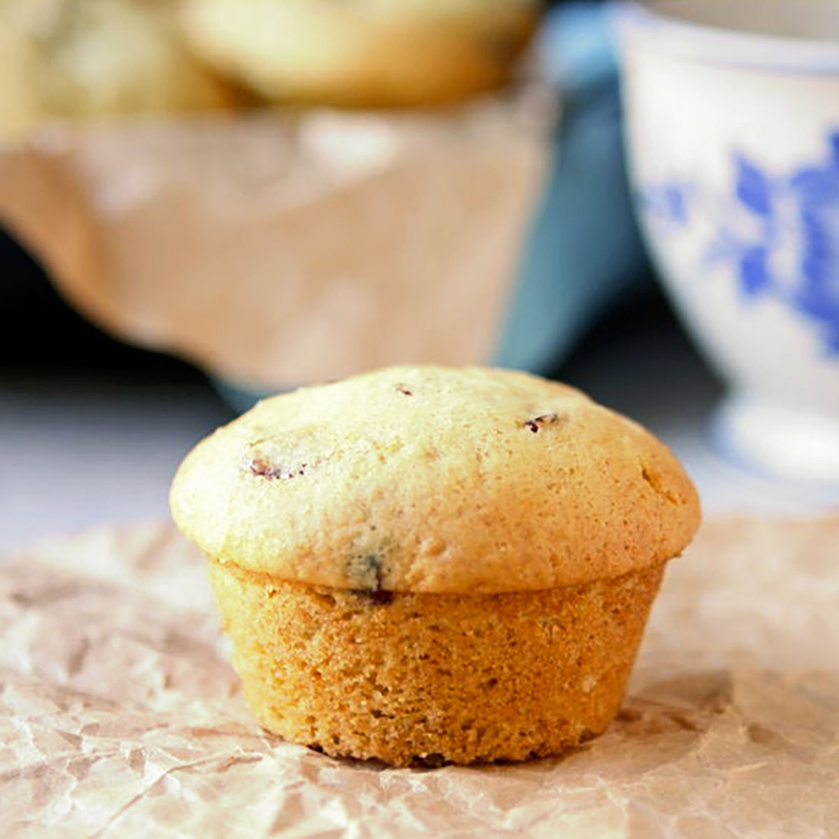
Width of the muffin at pixel (435, 559) please.

Approximately 7.0 cm.

If I'm looking through this camera, how far away is the muffin at pixel (435, 559)?

Approximately 32.8 cm.

